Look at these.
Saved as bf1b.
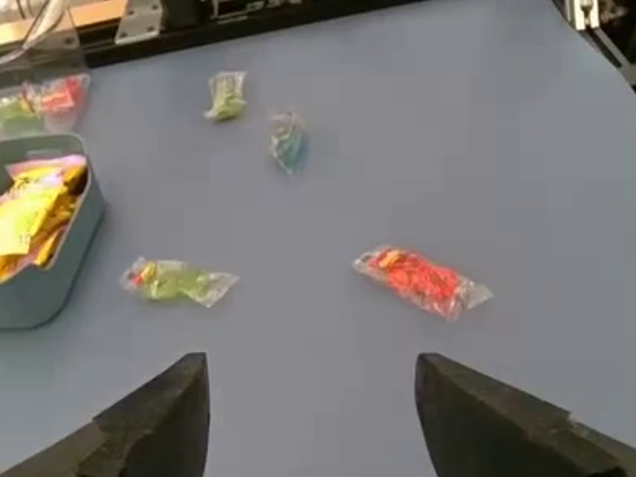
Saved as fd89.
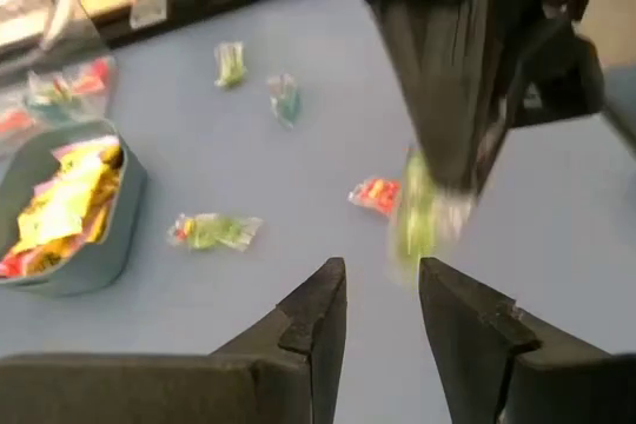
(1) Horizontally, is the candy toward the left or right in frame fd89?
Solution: left
